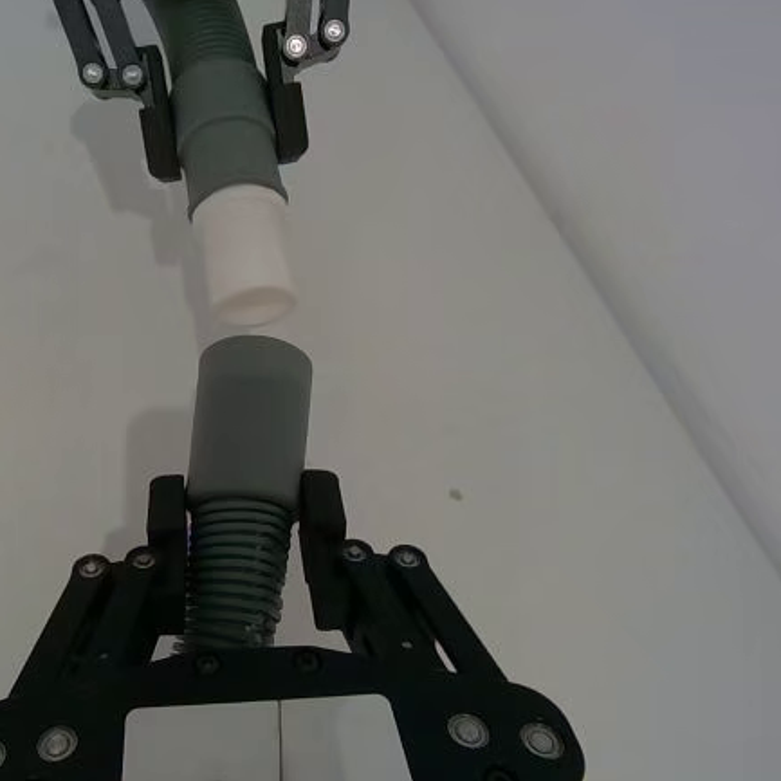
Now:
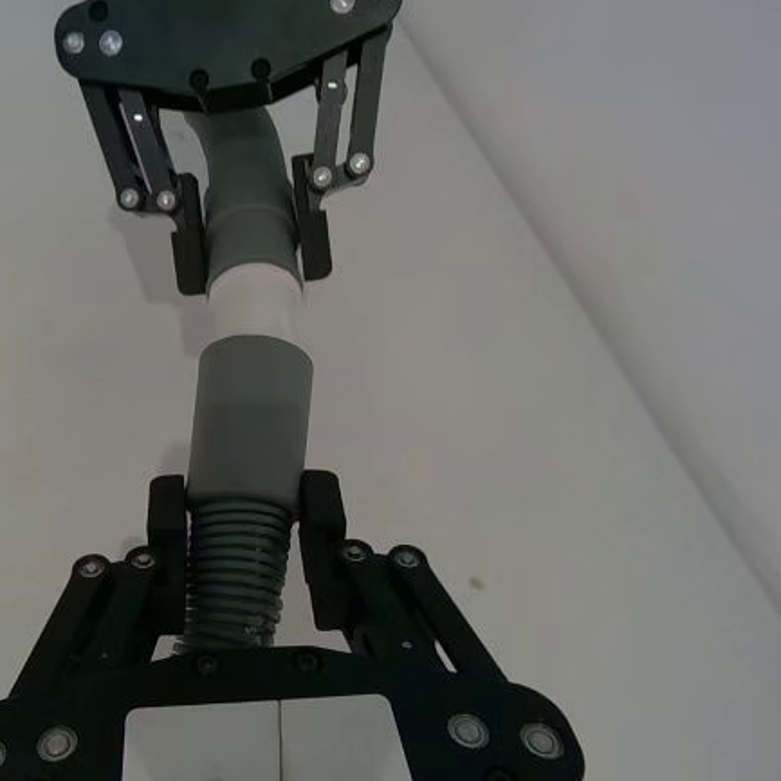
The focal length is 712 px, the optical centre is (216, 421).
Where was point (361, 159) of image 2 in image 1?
[336, 27]
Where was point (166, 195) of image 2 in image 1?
[132, 70]
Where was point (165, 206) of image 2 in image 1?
[131, 82]
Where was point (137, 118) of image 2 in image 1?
out of view
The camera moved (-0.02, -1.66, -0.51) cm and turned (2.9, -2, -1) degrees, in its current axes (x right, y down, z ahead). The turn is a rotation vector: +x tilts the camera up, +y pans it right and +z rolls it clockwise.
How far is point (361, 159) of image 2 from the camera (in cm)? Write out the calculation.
Same point in image 1: (336, 27)
Lens distortion: small
Without the rotation = (336, 27) rotated by (-2.9, 2, 1) degrees = (365, 73)
Parallax in y = 73 - 159 = -86 px
Pixels from centre = 73 - 421 = -348 px
Depth = (focal length × move down - pixels from centre × move ahead) / parallax = (712 × (-1.66) - (-348) × (-0.51)) / (-86) = (-1181.92 - 177.48) / (-86) = -1359.4 / (-86) = 15.8 cm
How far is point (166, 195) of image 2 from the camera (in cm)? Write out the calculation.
Same point in image 1: (132, 70)
Lens distortion: small
Without the rotation = (132, 70) rotated by (-2.9, 2, 1) degrees = (164, 114)
Parallax in y = 114 - 195 = -81 px
Pixels from centre = 114 - 421 = -307 px
Depth = (focal length × move down - pixels from centre × move ahead) / parallax = (712 × (-1.66) - (-307) × (-0.51)) / (-81) = (-1181.92 - 156.57) / (-81) = -1338.49 / (-81) = 16.5 cm
